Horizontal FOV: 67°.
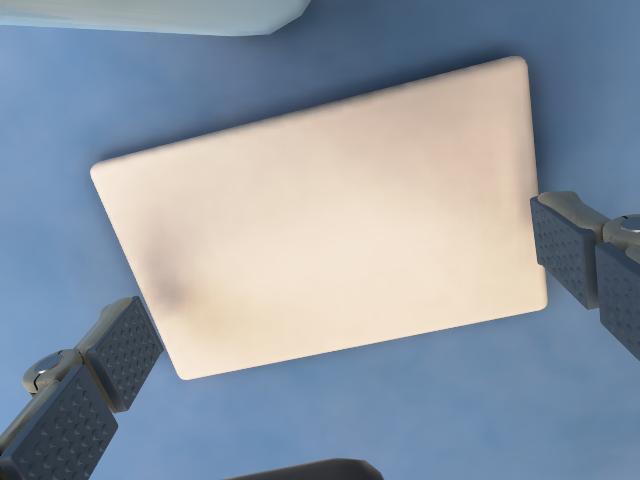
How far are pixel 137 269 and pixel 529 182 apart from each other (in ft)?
0.499

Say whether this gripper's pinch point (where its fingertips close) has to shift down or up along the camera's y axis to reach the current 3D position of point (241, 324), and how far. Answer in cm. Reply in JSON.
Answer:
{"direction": "down", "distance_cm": 2.1}

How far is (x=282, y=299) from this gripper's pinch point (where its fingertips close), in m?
0.033

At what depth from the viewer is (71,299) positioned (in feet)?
0.686

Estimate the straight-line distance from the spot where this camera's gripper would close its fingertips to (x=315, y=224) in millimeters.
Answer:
23

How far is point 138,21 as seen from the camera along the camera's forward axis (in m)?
0.056

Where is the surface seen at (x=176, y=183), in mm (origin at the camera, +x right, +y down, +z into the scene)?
(-53, -21, 178)

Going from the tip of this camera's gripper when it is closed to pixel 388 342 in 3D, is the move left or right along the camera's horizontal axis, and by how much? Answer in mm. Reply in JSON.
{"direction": "right", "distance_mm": 25}

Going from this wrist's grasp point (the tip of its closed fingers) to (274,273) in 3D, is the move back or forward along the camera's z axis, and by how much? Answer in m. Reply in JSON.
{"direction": "forward", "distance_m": 0.020}

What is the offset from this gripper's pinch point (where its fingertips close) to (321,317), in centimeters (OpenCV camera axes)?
(-0.4, 1.8, 2.7)

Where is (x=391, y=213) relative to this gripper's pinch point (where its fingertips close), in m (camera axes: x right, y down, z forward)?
(0.022, -0.023, 0.009)

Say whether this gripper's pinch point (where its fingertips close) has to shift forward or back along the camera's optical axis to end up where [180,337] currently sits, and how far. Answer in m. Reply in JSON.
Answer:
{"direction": "forward", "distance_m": 0.032}

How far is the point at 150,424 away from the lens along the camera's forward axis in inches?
9.23

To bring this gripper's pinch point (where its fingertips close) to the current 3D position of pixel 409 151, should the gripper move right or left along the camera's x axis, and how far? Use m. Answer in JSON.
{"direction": "right", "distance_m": 0.027}

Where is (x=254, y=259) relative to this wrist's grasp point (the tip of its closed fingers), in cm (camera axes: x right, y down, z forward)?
(-3.0, -0.6, 1.7)

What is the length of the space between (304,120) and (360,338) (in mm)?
92

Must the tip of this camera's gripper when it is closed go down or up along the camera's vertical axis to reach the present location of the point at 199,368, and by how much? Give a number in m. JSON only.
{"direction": "down", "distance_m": 0.042}

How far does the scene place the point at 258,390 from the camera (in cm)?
22.6

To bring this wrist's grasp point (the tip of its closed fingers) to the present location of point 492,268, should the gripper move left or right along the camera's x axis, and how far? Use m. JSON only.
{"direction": "right", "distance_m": 0.062}

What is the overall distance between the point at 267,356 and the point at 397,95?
0.385 ft
